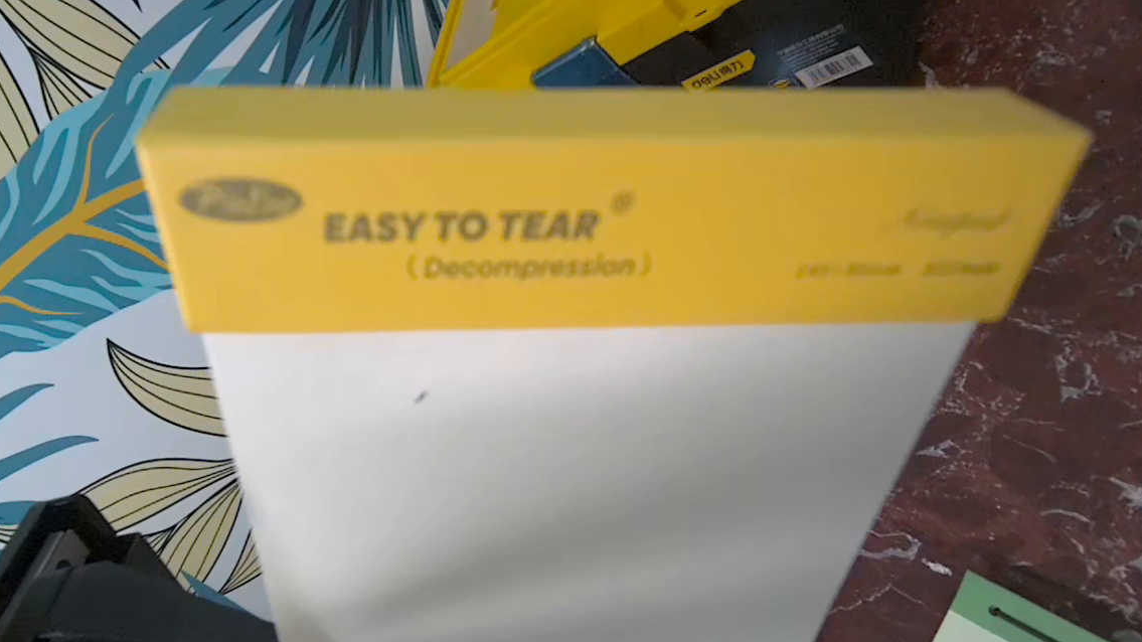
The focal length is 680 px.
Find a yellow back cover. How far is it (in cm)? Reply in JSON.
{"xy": [345, 206], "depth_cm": 6.4}
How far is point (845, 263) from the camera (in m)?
0.07
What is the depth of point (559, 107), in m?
0.07
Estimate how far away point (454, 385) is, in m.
0.08
